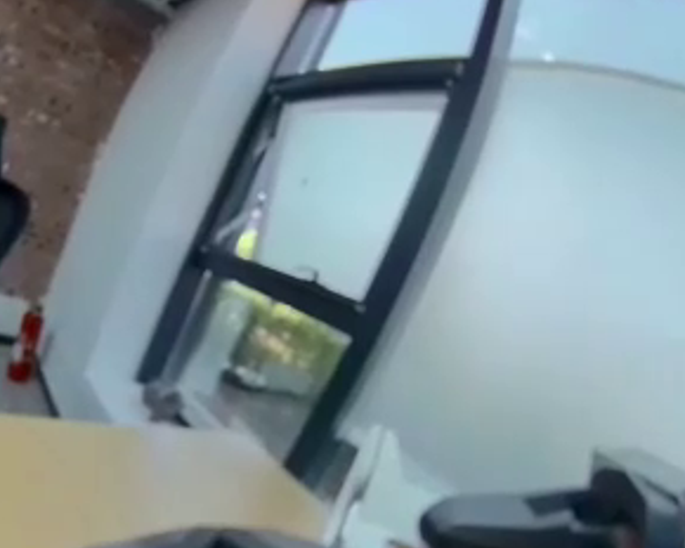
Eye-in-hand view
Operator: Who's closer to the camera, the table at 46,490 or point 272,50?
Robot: The table at 46,490 is nearer.
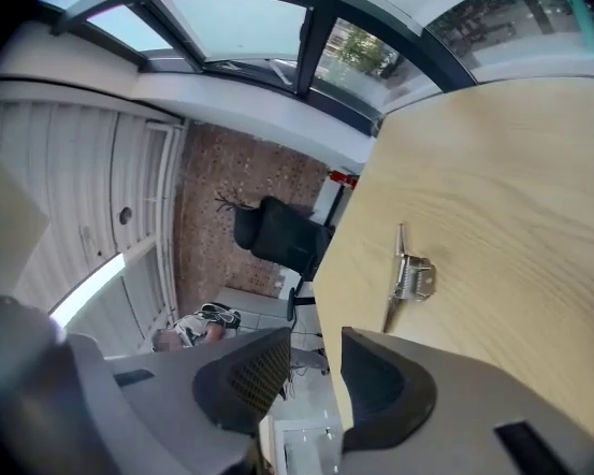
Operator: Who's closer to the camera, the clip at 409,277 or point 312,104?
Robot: The clip at 409,277 is nearer.
